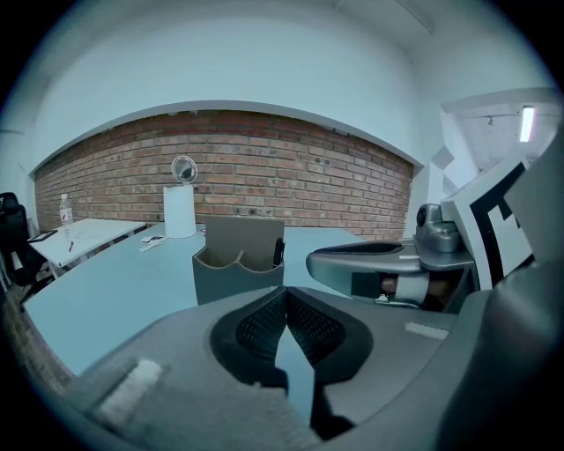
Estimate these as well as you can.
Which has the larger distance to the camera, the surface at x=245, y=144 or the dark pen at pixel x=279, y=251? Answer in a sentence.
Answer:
Comparing the surface at x=245, y=144 with the dark pen at pixel x=279, y=251, the object at greater depth is the surface at x=245, y=144.
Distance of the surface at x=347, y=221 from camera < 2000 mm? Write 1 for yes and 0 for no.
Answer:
1
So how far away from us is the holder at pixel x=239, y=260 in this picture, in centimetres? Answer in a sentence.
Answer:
The camera sees the holder at pixel x=239, y=260 at a depth of 20.9 cm.
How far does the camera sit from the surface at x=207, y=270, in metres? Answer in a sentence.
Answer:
From where the picture was taken, the surface at x=207, y=270 is about 0.194 m away.
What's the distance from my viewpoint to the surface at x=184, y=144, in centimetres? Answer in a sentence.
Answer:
The surface at x=184, y=144 appears at a camera distance of 57.3 cm.
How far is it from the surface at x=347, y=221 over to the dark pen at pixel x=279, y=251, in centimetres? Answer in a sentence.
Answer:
The surface at x=347, y=221 and the dark pen at pixel x=279, y=251 sit about 84.6 cm from each other.
